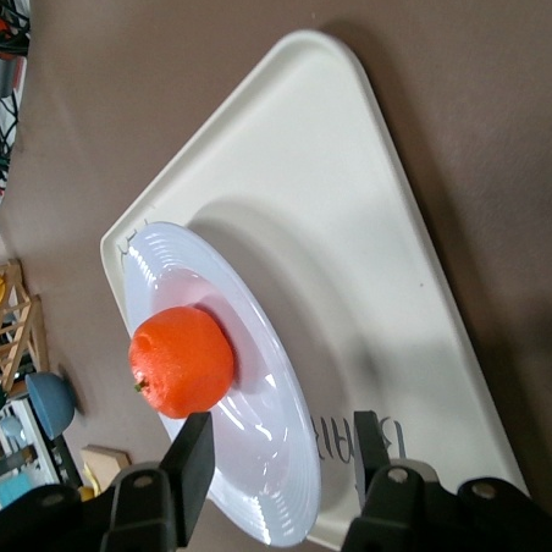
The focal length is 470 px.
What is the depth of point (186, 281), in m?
0.292
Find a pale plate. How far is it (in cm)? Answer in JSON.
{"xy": [265, 485], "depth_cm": 27.3}
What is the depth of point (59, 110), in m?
0.486
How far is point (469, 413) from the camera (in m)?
0.196
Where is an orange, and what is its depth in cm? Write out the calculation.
Pixel: (181, 355)
Edges: (135, 377), (228, 344)
Size in the image = √((228 − 135)² + (377 − 344)²) = 99 px
Real size ≈ 5.9 cm
Depth = focal length × real size ÷ size in the image = 470 × 5.9 ÷ 99 = 28.0 cm
